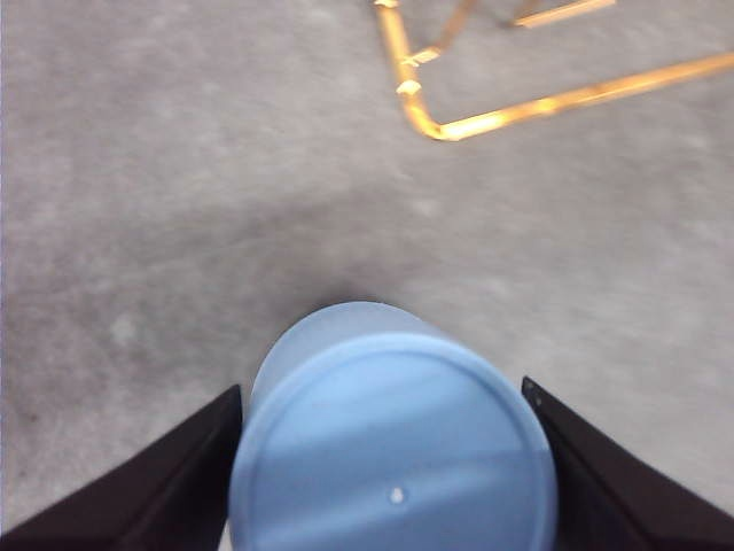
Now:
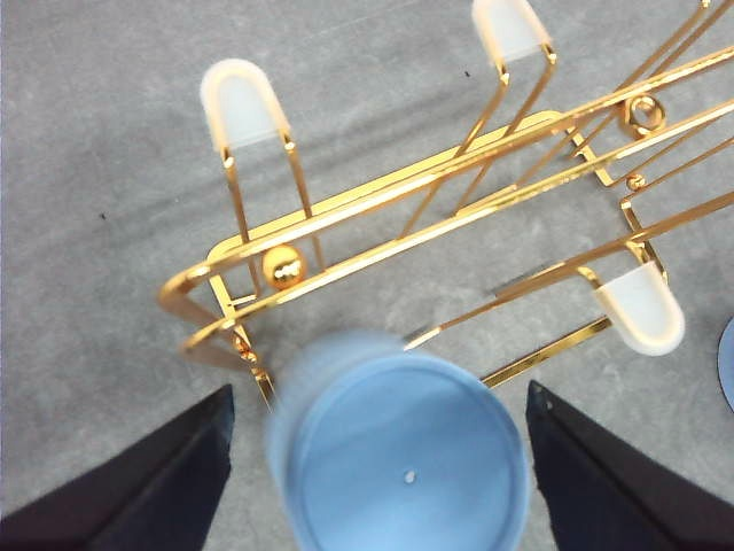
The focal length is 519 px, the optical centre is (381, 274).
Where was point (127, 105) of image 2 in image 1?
out of view
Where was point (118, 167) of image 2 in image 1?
out of view
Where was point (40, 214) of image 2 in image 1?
out of view
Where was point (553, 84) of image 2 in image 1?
out of view
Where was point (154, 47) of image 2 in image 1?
out of view
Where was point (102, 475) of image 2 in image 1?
on the gripper
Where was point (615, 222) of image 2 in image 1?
out of view
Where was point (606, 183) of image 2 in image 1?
out of view
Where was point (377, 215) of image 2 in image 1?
out of view
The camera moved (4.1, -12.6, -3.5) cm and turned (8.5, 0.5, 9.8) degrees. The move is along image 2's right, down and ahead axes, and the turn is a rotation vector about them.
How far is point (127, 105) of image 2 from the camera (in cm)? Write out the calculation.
Same point in image 1: out of view, so can't triangulate
Depth by eye ≈ 29.3 cm
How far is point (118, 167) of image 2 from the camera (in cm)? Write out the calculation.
Same point in image 1: out of view, so can't triangulate
Depth by eye ≈ 28.4 cm
